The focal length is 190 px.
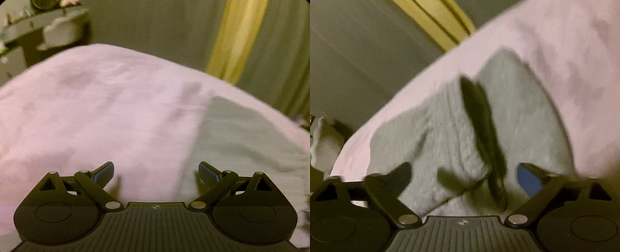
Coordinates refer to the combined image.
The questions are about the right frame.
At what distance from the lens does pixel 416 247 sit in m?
0.045

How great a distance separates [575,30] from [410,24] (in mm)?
1097

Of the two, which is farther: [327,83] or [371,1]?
[327,83]

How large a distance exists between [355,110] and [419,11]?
3.812 feet

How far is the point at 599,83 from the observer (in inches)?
6.64

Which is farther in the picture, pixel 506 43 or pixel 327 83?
pixel 327 83

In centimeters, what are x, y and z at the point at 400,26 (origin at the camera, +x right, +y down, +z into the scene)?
(-42.7, -65.3, 104.3)

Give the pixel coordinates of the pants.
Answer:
(523, 107)

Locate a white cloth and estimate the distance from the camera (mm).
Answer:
(323,141), 1408 mm

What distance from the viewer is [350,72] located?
1.268 metres

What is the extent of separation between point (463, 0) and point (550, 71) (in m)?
1.033

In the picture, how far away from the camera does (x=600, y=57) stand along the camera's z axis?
0.584 feet

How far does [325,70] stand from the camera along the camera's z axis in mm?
1205

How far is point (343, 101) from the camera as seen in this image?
4.937 feet

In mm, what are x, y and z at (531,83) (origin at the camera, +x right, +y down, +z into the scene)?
(84, -53, 218)

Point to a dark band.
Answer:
(481, 122)

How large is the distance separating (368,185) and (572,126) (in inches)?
7.47

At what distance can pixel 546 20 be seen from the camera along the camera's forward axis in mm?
281

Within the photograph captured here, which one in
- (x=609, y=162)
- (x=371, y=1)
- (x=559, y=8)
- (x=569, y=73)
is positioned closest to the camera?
(x=609, y=162)

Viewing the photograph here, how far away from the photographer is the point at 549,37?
0.839ft
